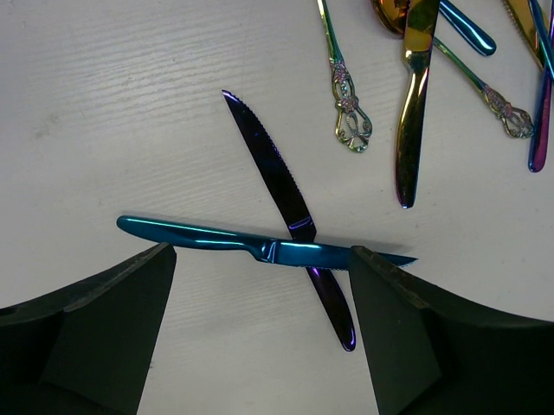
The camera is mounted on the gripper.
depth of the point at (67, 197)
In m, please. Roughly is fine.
0.23 m
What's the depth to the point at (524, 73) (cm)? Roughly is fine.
23 cm
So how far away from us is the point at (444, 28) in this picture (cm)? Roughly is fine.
23 cm
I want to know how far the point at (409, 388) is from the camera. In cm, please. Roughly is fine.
9 cm
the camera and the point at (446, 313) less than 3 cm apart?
No
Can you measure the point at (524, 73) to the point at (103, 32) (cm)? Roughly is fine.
29 cm
